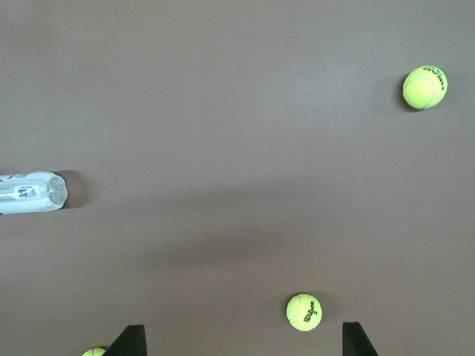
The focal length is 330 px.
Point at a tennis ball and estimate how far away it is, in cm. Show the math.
Position in the image: (426, 84)
Endpoints: (416, 69), (434, 105)
Size in the image = sqrt((434 - 416)^2 + (105 - 69)^2) = 40 px
Real size ≈ 6.5 cm
Depth = focal length * real size / size in the image = 330 * 6.5 / 40 = 53.6 cm
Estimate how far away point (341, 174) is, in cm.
61.7
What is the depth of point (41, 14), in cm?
59.0
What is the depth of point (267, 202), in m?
0.638
